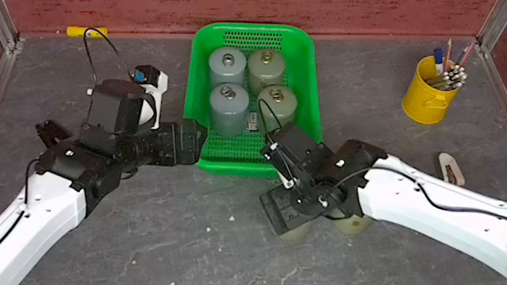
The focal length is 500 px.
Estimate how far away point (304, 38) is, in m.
1.11
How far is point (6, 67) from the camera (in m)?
1.22
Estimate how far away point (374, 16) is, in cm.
122.8
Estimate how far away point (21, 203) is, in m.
0.52
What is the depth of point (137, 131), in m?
0.69
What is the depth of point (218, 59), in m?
1.07
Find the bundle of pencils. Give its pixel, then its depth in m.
(449, 75), 0.941 m
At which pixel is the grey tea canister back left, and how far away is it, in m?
(226, 65), 1.059 m
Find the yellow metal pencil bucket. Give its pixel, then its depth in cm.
(424, 102), 101.8 cm
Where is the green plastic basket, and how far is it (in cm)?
(295, 43), 111.1 cm
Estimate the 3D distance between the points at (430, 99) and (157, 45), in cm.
63.2
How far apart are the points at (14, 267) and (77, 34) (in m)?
0.85
